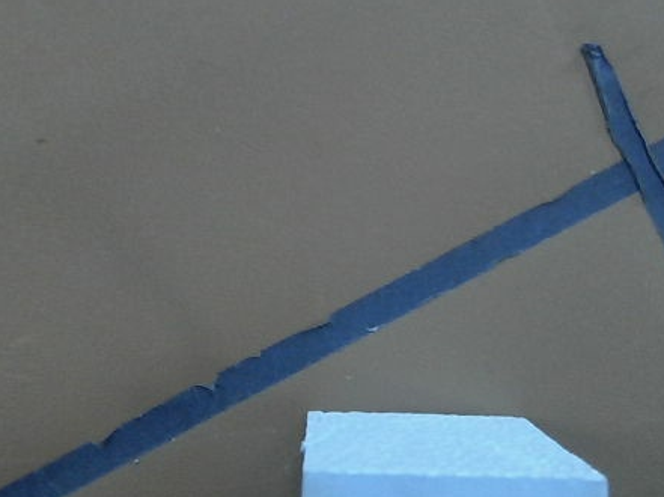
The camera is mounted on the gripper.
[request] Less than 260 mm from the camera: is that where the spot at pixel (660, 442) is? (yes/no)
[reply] yes
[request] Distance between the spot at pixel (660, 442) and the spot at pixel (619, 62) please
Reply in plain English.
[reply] The distance is about 105 mm.
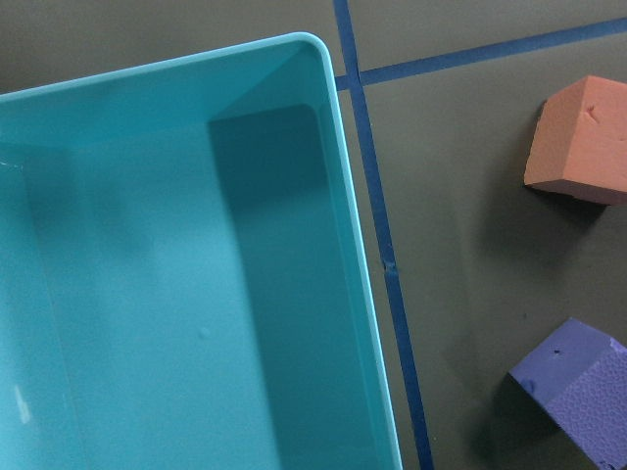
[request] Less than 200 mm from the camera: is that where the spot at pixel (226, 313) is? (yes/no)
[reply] no
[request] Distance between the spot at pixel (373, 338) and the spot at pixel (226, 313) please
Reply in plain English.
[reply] The distance is about 140 mm.
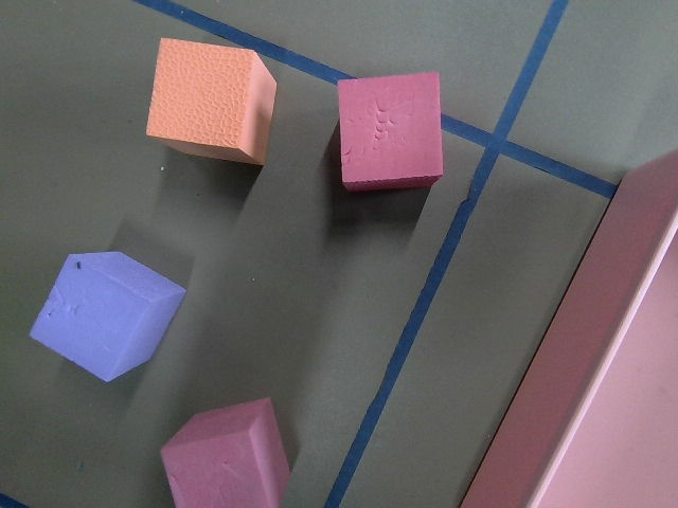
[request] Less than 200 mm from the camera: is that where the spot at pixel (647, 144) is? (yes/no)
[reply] no
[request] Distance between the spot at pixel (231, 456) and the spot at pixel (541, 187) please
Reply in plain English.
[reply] The distance is about 270 mm.
